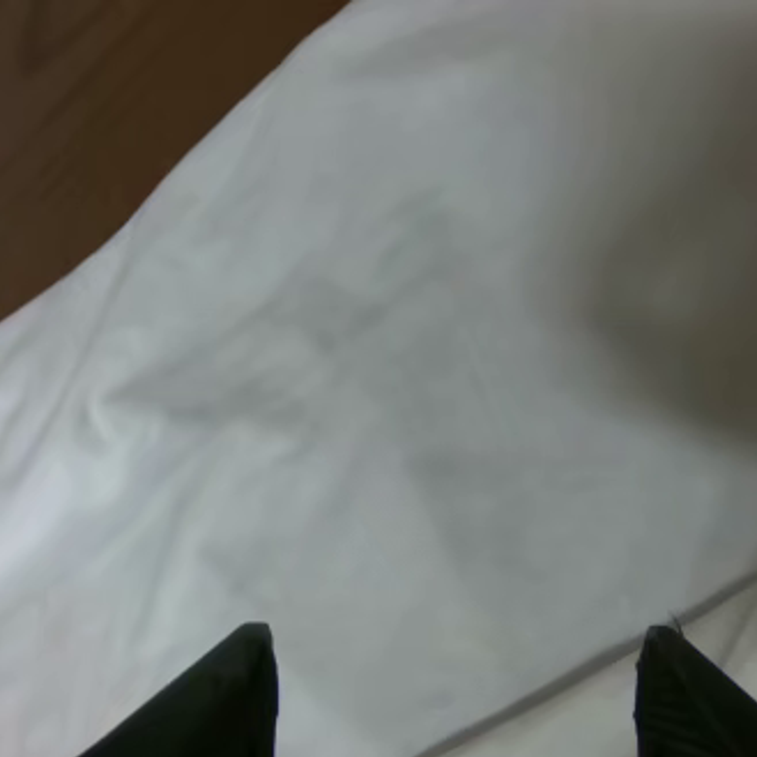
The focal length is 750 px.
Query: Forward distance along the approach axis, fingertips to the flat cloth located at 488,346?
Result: 10.5 centimeters
